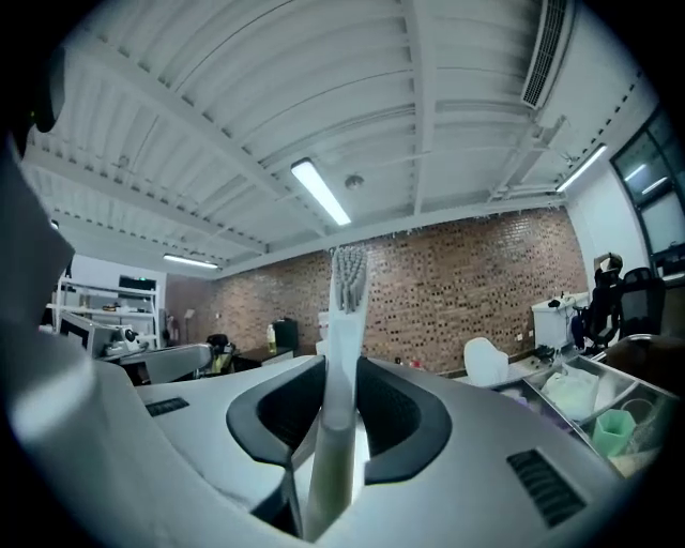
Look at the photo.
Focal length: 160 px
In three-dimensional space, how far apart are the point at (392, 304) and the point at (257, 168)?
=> approximately 310 centimeters
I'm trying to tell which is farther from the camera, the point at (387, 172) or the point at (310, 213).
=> the point at (310, 213)
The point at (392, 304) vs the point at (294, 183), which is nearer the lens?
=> the point at (294, 183)
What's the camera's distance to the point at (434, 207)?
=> approximately 297 centimeters
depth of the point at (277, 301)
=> approximately 400 centimeters
